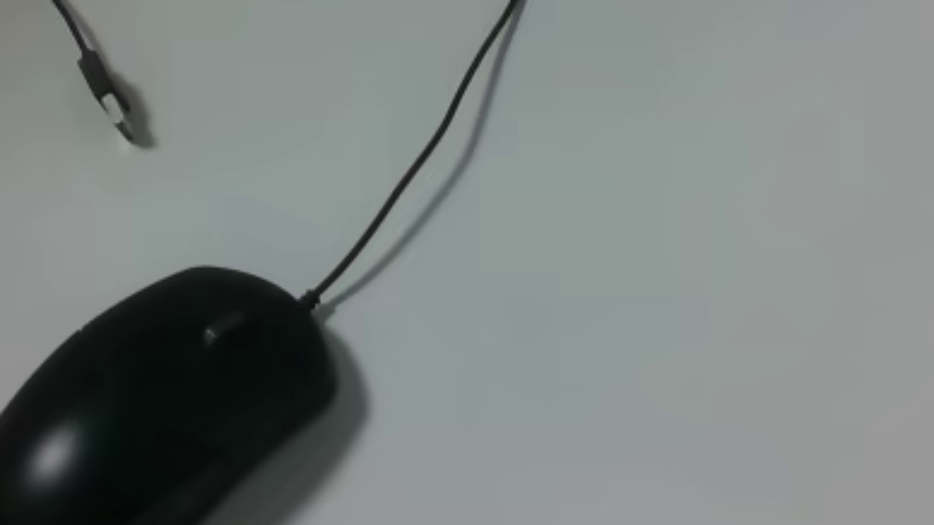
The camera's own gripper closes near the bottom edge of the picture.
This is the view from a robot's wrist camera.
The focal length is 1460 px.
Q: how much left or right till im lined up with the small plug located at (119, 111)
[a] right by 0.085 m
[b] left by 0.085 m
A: [b]
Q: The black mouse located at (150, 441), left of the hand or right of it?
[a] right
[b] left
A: [b]
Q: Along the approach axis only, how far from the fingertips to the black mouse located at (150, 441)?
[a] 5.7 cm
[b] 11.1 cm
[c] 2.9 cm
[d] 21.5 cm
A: [d]
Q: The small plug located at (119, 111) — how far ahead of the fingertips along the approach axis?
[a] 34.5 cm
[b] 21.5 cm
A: [a]
